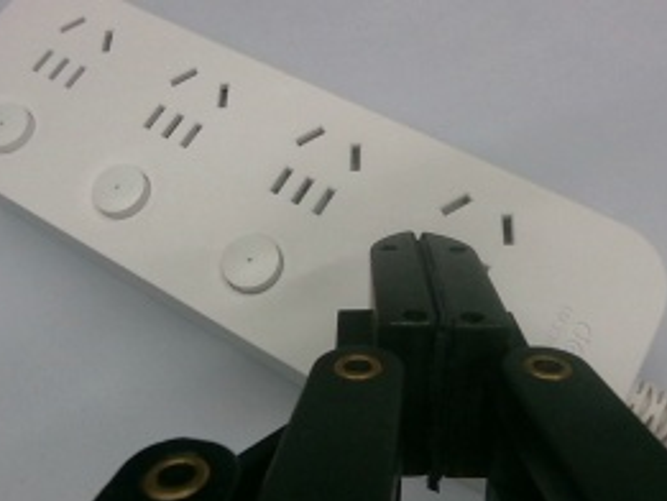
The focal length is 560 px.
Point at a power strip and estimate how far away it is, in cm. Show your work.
Position in the image: (223, 180)
Edges: (283, 361), (390, 120)
Size in pixels = √((390 − 283)² + (361 − 120)²) = 264 px
Real size ≈ 6.9 cm
Distance from the camera = focal length × real size ÷ size in pixels = 560 × 6.9 ÷ 264 = 14.6 cm
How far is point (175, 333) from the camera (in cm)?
16.5
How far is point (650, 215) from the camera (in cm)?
16.4
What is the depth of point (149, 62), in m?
0.159
